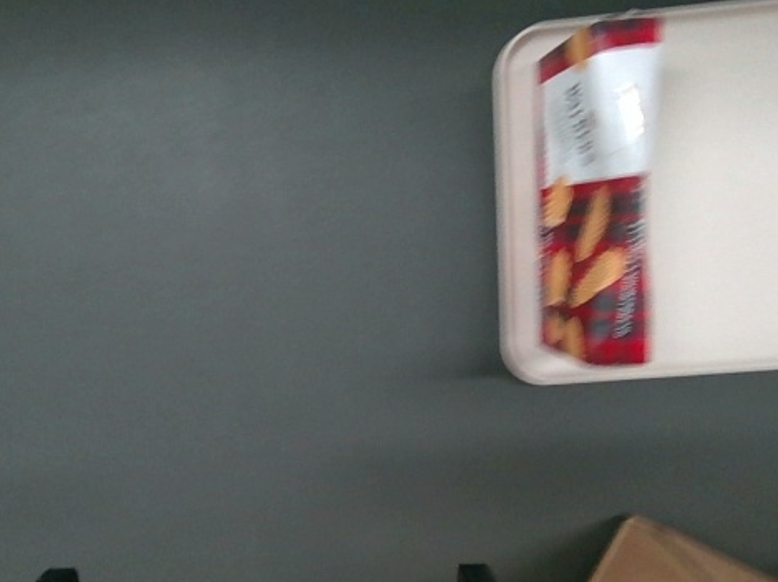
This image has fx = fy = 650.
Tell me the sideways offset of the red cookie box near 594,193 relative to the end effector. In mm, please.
right by 194 millimetres

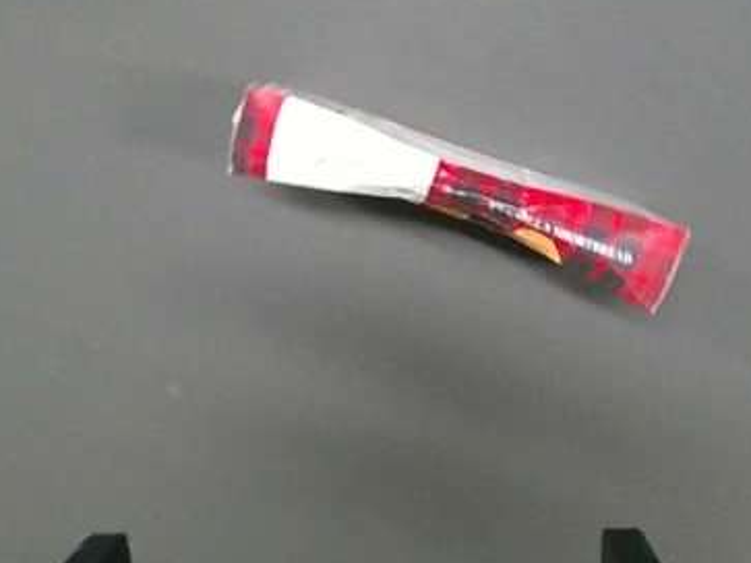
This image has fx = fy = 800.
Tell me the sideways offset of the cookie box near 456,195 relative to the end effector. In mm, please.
right by 29 millimetres

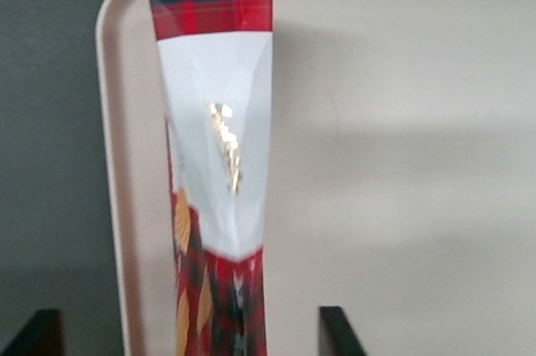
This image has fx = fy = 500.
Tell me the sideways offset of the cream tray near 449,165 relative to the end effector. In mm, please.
right by 137 millimetres

